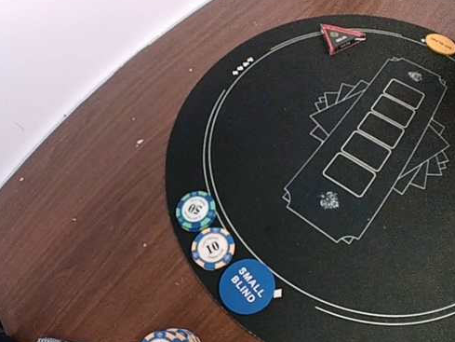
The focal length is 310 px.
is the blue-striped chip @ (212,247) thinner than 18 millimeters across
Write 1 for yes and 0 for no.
0

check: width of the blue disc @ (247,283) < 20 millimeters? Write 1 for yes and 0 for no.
0

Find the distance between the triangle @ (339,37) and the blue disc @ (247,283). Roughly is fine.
353 millimeters.

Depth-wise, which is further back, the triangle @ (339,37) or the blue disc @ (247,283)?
The triangle.

